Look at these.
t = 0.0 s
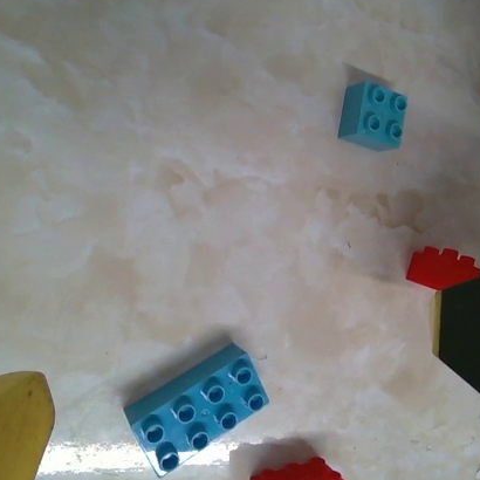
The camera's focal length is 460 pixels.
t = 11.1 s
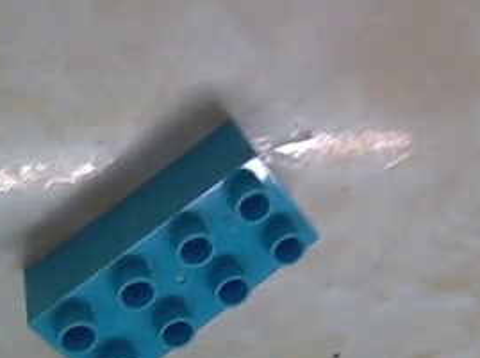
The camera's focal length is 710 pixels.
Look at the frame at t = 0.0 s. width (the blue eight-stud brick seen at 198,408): 36 millimeters
